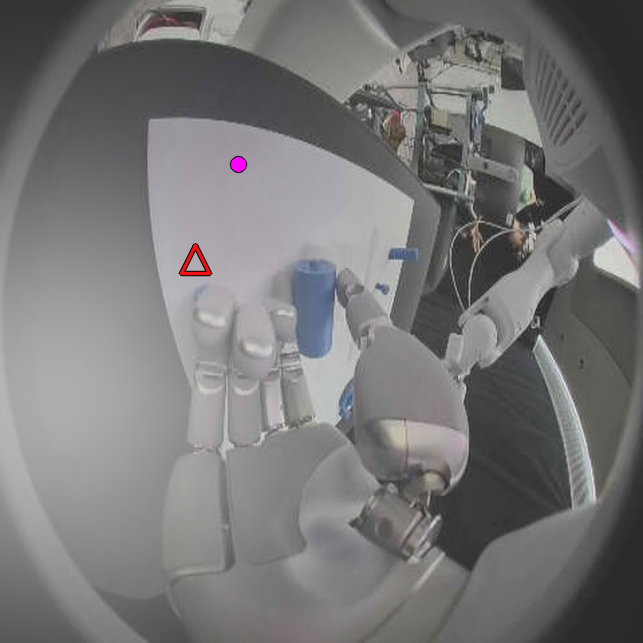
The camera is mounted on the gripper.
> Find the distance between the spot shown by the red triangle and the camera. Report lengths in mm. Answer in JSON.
{"estimate_mm": 90}
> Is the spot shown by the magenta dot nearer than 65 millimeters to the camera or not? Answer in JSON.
{"estimate": false}
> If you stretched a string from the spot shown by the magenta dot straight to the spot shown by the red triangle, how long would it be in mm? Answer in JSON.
{"estimate_mm": 52}
